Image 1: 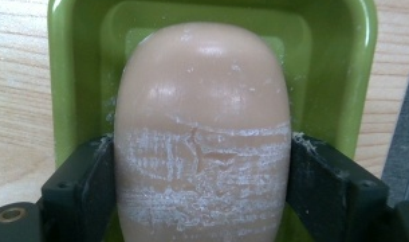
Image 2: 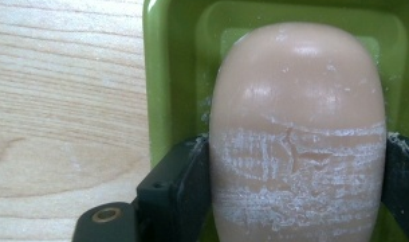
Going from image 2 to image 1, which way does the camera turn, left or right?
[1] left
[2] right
[2] right
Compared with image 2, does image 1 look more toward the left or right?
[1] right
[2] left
[1] right
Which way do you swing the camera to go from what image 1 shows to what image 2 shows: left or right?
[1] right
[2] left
[2] left
